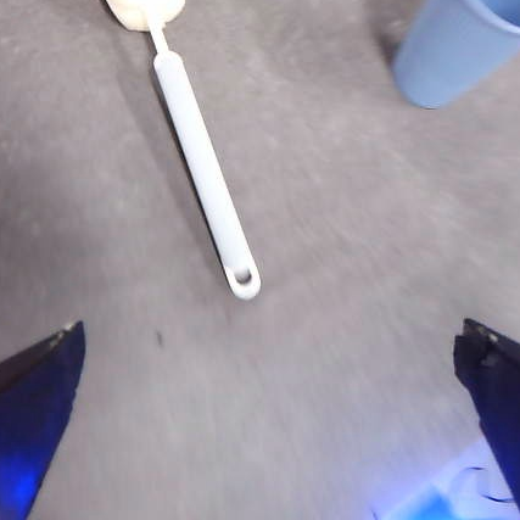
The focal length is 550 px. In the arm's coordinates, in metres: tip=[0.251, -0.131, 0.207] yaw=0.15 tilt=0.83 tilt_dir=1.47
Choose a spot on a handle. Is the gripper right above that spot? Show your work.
Handle: at (238, 263)
Going straight down, the gripper lands at: (184, 426)
Offset right in the image ≈ 0.026 m
Offset up in the image ≈ 0.093 m
Image right, in the arm's axes = (cos(yaw), sin(yaw)) = (cos(0.15), sin(0.15)) = (0.989, 0.149)
Image up, in the arm's axes = (-sin(yaw), cos(yaw)) = (-0.149, 0.989)
Move = offset right × image right + offset up × image up = 0.026 × (0.989, 0.149) + 0.093 × (-0.149, 0.989) = (0.012, 0.096) m
Target = tip + move = (0.251, -0.131) + (0.012, 0.096) = (0.263, -0.035) m
Length of the move = √(0.012² + 0.096²) = 0.097 m
Lined up (within 0.02 m)? 0.097 ≥ 0.02, so no
